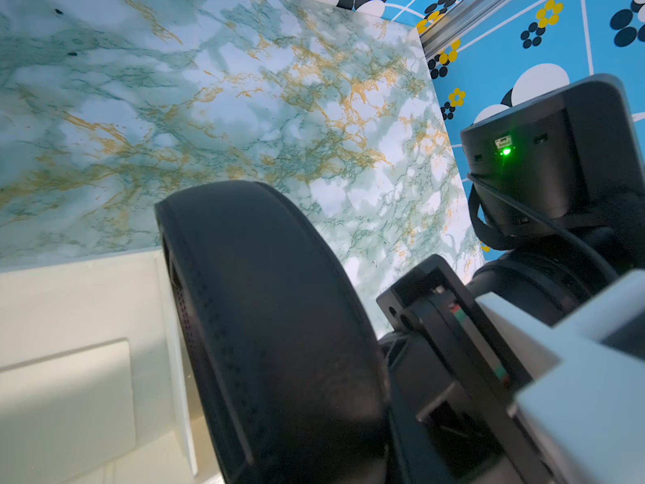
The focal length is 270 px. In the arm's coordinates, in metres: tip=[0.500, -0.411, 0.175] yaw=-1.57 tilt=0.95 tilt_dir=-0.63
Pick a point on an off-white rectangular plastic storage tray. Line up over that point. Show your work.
Off-white rectangular plastic storage tray: pixel (41, 335)
Going straight down, the gripper lands at: (209, 336)
Offset right in the picture ≈ -0.093 m
Offset up in the picture ≈ 0.007 m
Picture right, in the arm's axes = (cos(yaw), sin(yaw)) = (cos(-1.57), sin(-1.57)) = (0.001, -1.000)
Picture up, in the arm's axes = (-sin(yaw), cos(yaw)) = (1.000, 0.001)
Move = offset right * picture right + offset up * picture up = -0.093 * (0.001, -1.000) + 0.007 * (1.000, 0.001) = (0.007, 0.093) m
Goal = tip + move = (0.500, -0.411) + (0.007, 0.093) = (0.507, -0.318) m
Distance to move = sqrt(0.007^2 + 0.093^2) = 0.093 m
Already lined up (within 0.02 m)? 0.093 >= 0.02, so no
